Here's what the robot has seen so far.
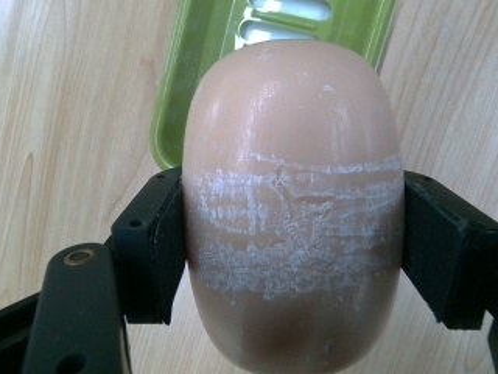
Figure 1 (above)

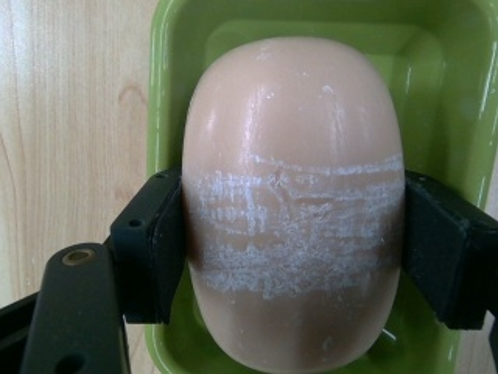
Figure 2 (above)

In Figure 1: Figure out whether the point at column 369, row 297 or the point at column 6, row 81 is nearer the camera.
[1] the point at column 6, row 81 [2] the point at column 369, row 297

2

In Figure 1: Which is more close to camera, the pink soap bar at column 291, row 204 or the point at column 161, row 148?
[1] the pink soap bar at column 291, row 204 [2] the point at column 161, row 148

1

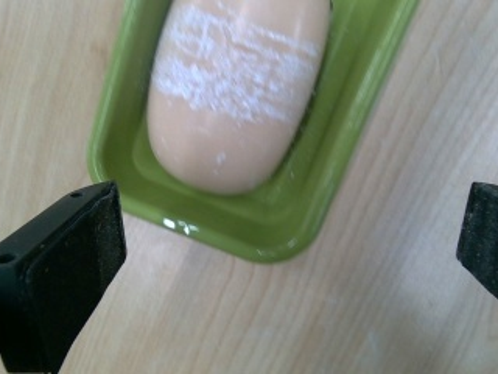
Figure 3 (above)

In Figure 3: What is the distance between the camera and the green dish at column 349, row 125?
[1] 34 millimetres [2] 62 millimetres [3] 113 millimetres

3

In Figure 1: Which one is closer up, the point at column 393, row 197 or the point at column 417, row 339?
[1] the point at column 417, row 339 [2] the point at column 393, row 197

2

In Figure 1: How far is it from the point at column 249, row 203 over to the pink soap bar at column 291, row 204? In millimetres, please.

8 millimetres

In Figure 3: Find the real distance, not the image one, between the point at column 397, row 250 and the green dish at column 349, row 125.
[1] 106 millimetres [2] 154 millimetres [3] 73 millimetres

3

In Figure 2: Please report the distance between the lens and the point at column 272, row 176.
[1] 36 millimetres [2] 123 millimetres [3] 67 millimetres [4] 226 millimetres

3

